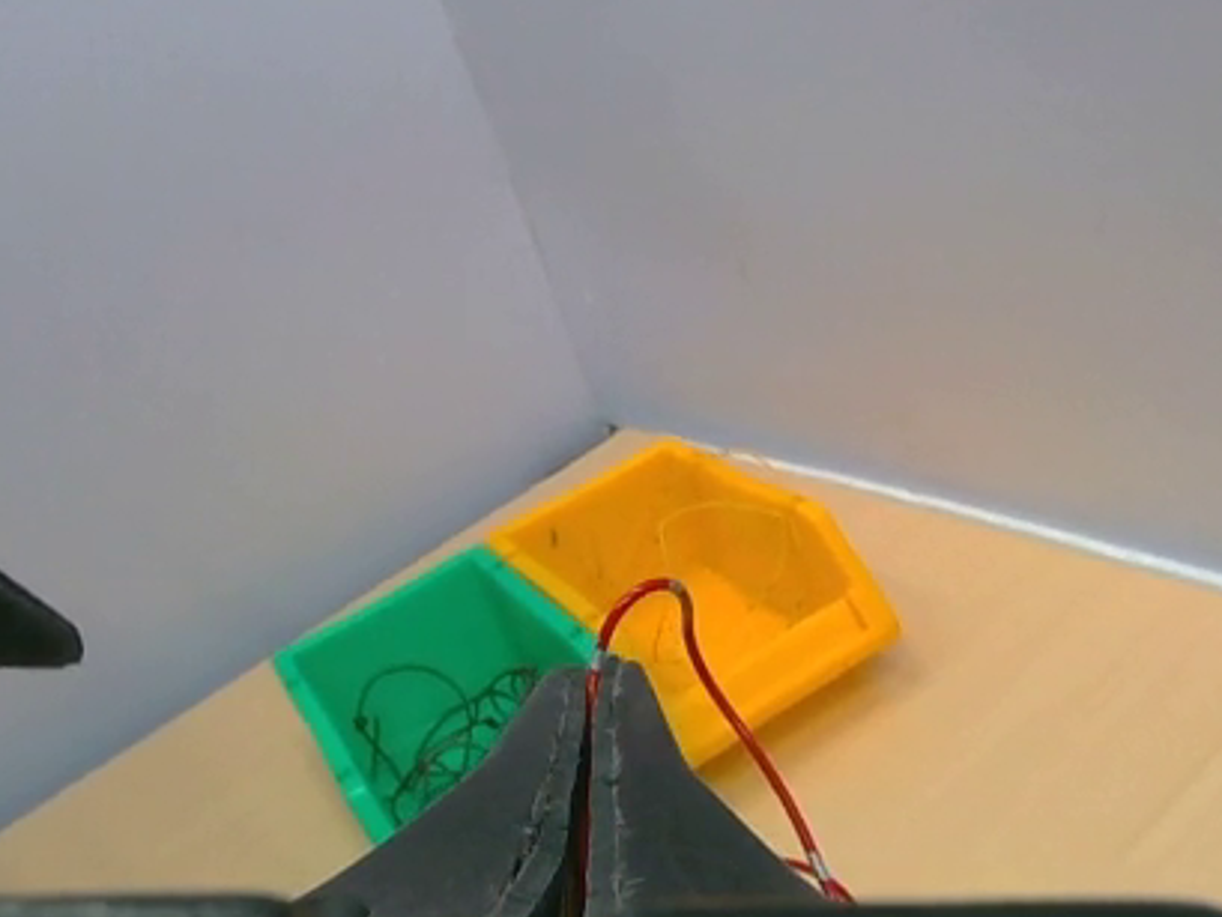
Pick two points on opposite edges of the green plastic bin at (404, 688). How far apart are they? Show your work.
Physical size ≈ 11.7 cm
Edges: (324, 750), (557, 610)
Size in pixels = √((557 − 324)² + (750 − 610)²) = 272 px
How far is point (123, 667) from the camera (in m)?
0.748
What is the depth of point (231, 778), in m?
0.644
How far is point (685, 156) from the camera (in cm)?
66.9
